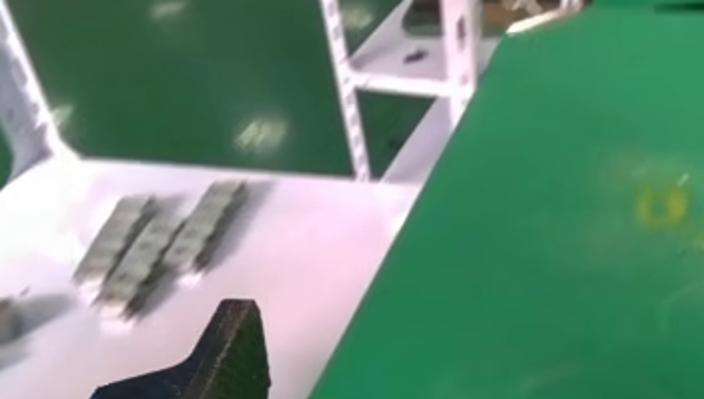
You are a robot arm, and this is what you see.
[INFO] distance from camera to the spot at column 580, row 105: 0.659 meters
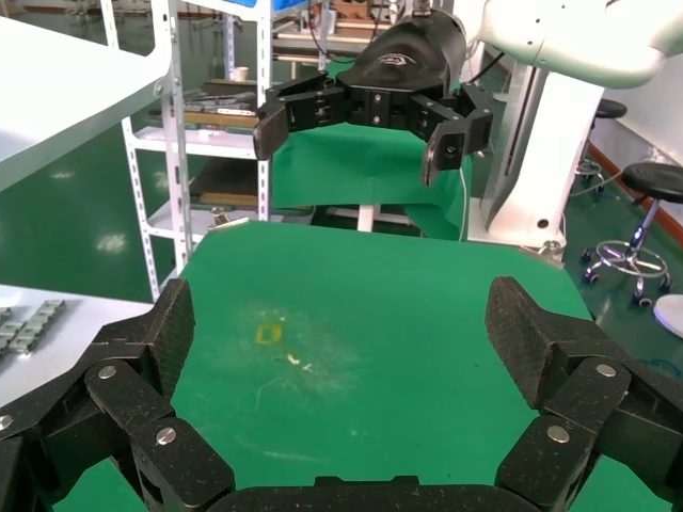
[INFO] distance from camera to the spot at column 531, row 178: 2.099 meters
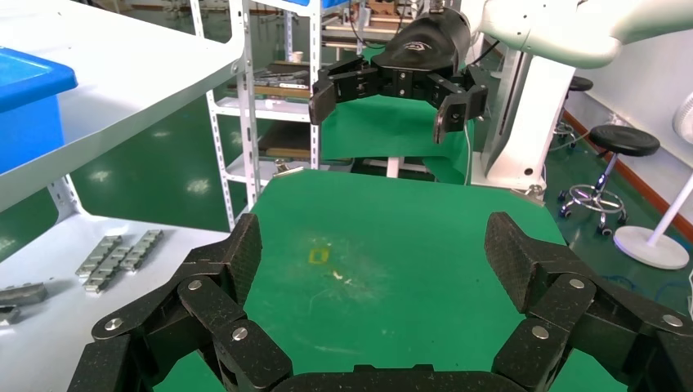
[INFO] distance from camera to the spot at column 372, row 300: 0.534 meters
